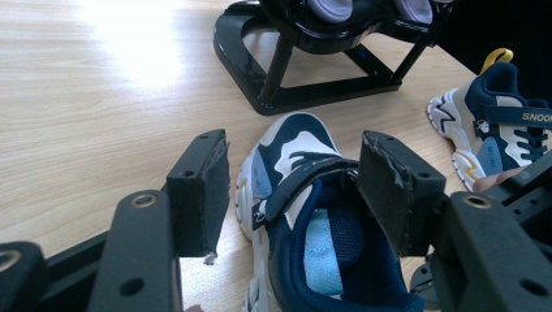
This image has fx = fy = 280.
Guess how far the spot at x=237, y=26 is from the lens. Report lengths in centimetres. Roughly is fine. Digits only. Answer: 40
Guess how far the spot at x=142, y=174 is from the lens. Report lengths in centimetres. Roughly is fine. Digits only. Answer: 23
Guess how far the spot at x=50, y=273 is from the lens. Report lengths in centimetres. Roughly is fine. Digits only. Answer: 6
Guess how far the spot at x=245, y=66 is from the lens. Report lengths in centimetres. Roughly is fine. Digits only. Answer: 34
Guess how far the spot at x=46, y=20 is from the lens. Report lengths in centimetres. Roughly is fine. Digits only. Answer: 31
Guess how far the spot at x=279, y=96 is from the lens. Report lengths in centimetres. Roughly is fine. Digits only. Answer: 33
